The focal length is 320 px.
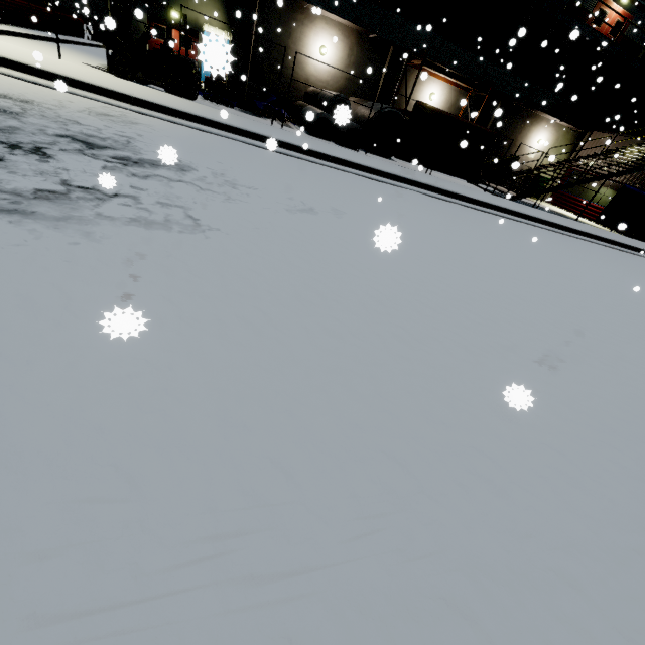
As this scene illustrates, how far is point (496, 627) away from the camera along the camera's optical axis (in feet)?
4.16

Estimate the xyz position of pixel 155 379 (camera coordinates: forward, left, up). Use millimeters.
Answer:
(1725, 892, -305)

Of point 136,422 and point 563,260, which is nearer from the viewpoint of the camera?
point 136,422

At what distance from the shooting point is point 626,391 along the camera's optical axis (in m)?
3.22

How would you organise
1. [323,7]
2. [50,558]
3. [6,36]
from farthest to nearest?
[323,7]
[6,36]
[50,558]

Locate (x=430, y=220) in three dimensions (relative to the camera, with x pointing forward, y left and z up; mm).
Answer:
(7281, -2446, 2310)

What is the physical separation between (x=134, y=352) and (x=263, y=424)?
86 cm

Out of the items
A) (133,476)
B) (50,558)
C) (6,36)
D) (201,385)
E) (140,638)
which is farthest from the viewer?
(6,36)

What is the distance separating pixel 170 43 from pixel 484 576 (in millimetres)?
10220

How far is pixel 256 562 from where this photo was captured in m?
1.21

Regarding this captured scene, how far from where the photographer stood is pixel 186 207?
3742 mm

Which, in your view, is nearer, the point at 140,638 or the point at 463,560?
the point at 140,638

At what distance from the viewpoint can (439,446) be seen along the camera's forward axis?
6.35 feet

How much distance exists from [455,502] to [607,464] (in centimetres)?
145

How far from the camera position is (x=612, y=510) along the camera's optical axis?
6.33 feet

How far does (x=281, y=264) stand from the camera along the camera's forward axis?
3.27 metres

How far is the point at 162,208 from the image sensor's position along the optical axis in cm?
354

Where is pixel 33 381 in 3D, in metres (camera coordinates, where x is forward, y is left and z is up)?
(1.52, 1.36, -0.28)

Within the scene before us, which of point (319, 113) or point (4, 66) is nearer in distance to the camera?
point (4, 66)

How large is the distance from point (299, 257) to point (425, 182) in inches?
337

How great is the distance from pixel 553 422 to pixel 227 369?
7.99 feet

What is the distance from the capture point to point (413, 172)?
12078mm

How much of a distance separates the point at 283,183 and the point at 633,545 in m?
6.19
